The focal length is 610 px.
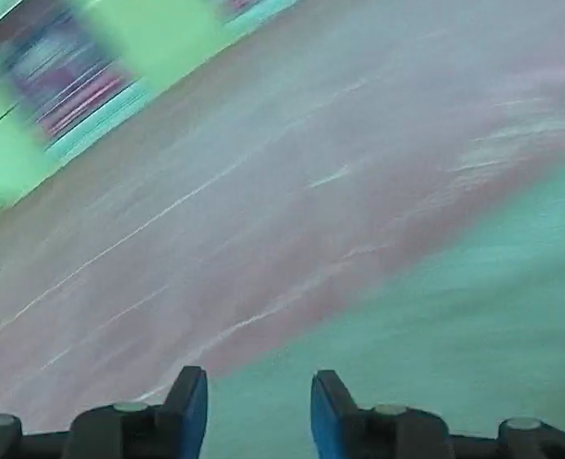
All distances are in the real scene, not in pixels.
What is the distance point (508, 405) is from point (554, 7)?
1.204 ft

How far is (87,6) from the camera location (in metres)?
1.819

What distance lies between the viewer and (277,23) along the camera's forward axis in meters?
1.160

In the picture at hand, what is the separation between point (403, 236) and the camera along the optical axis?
0.314 metres

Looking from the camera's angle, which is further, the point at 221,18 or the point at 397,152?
the point at 221,18

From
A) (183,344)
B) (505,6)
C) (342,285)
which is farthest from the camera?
(505,6)

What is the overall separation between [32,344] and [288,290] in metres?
0.338

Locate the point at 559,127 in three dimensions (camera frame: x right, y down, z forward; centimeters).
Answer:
(14.9, -5.5, 30.4)

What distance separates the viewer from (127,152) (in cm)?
101.3

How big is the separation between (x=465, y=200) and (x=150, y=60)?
1780 millimetres

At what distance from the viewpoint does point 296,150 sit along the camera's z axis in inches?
20.68

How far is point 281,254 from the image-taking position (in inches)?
15.20

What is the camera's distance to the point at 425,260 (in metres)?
0.276

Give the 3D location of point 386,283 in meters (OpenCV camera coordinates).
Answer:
(0.048, 0.025, 0.281)

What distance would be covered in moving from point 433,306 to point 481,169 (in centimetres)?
11.3

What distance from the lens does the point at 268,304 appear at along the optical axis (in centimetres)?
34.0

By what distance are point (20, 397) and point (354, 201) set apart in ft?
1.073

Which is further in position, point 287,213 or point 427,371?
point 287,213

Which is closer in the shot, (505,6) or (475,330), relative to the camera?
(475,330)

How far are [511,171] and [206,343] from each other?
7.68 inches

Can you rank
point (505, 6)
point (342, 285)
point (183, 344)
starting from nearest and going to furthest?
point (342, 285)
point (183, 344)
point (505, 6)

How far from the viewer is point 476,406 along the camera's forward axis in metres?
0.185

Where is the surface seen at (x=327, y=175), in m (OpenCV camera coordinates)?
(0.032, -0.039, 0.441)
